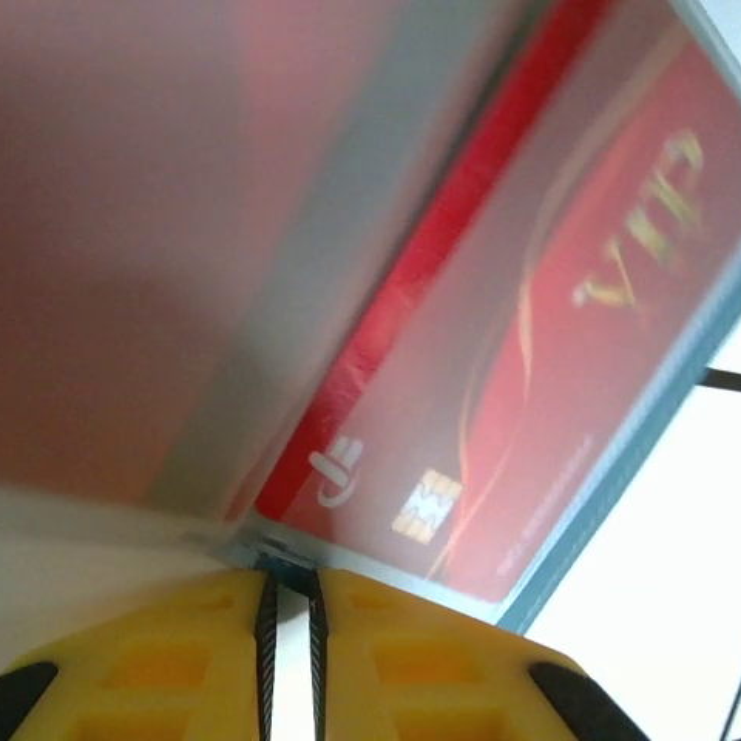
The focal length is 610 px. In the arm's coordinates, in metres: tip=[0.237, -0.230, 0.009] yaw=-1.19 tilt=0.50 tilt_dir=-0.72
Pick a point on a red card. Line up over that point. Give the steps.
Red card: at (534, 355)
Going straight down, the gripper lands at: (293, 596)
Offset right in the image ≈ 0.033 m
Offset up in the image ≈ 0.037 m
Image right, in the arm's axes = (cos(yaw), sin(yaw)) = (cos(-1.19), sin(-1.19)) = (0.372, -0.928)
Image up, in the arm's axes = (-sin(yaw), cos(yaw)) = (0.928, 0.372)
Move = offset right × image right + offset up × image up = 0.033 × (0.372, -0.928) + 0.037 × (0.928, 0.372) = (0.047, -0.017) m
Target = tip + move = (0.237, -0.230) + (0.047, -0.017) = (0.284, -0.247) m
Distance to move = √(0.047² + (-0.017)²) = 0.050 m
Lined up already (within 0.02 m)? 0.050 ≥ 0.02, so no
